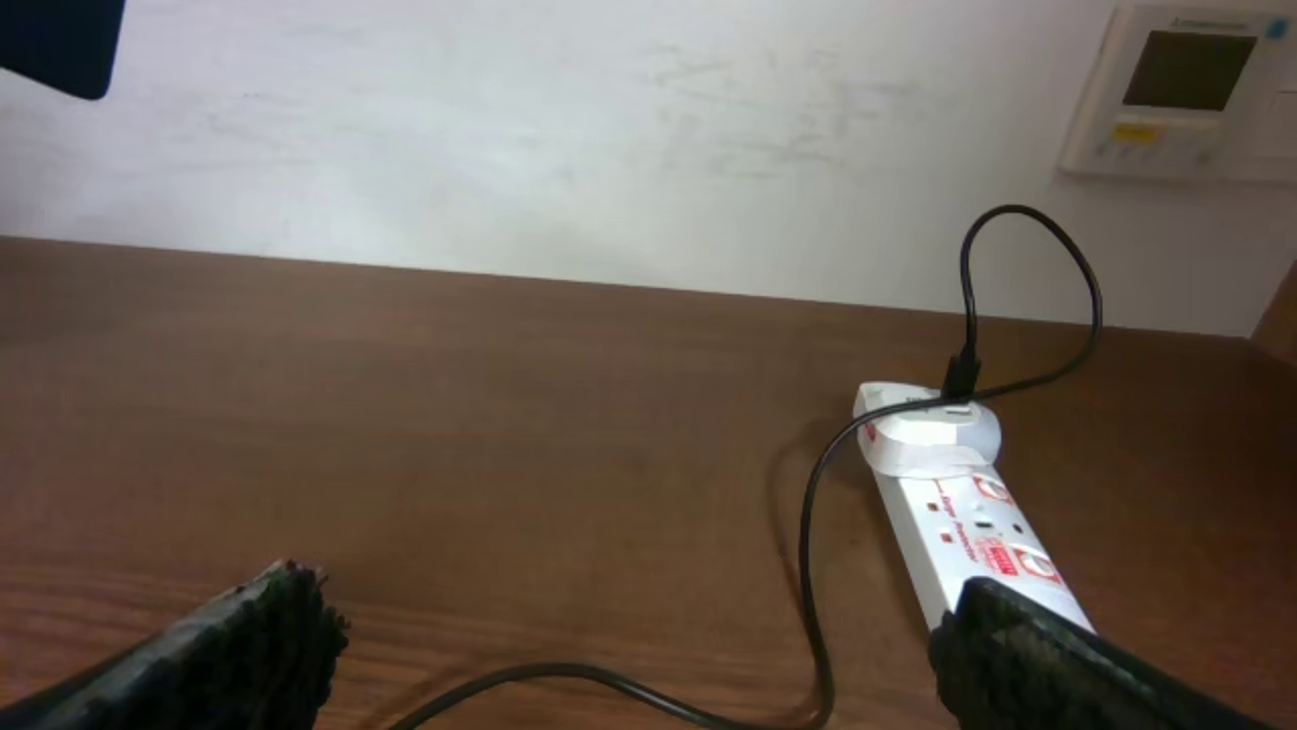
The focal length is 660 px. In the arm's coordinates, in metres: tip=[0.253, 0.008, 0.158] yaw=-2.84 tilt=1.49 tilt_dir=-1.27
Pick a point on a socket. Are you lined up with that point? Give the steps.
Socket: at (953, 505)
Going straight down, the gripper lands: below the image
Error right in the image ≈ 0.168 m
Error up in the image ≈ 0.196 m
Image right, in the arm's axes = (cos(yaw), sin(yaw)) = (cos(-2.84), sin(-2.84)) = (-0.955, -0.297)
Image up, in the arm's axes = (-sin(yaw), cos(yaw)) = (0.297, -0.955)
Move = error right × image right + error up × image up = 0.168 × (-0.955, -0.297) + 0.196 × (0.297, -0.955) = (-0.102, -0.237) m
Target = tip + move = (0.253, 0.008) + (-0.102, -0.237) = (0.151, -0.229) m
Distance to move = √((-0.102)² + (-0.237)²) = 0.258 m
Lined up (within 0.02 m)? 0.258 ≥ 0.02, so no
